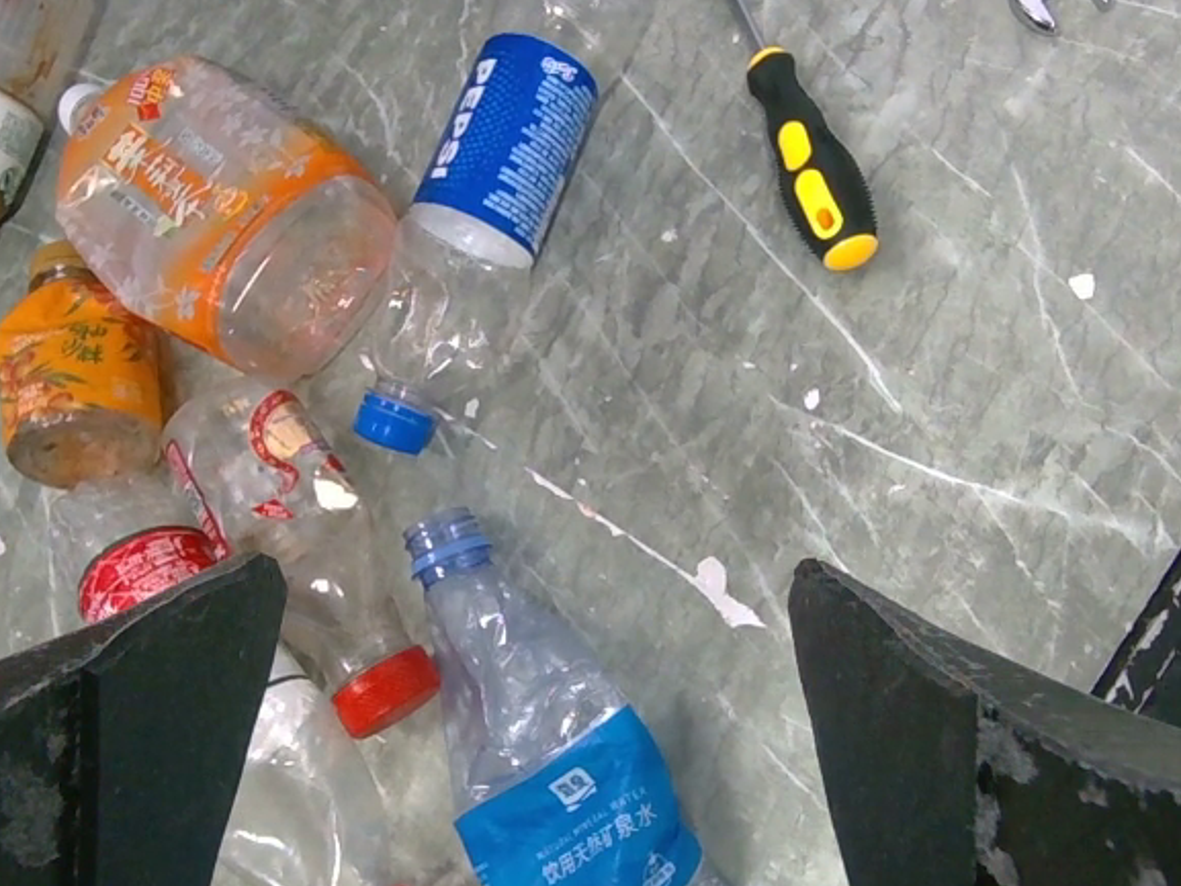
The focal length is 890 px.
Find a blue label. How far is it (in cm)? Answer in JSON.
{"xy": [496, 176], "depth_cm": 34.4}
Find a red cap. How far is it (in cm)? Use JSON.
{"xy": [381, 696], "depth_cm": 32.5}
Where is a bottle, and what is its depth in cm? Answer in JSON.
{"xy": [586, 856], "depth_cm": 29.0}
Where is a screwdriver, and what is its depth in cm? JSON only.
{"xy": [827, 197], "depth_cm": 33.1}
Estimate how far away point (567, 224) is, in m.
0.39
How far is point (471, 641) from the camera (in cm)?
31.6
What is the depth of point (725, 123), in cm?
38.2
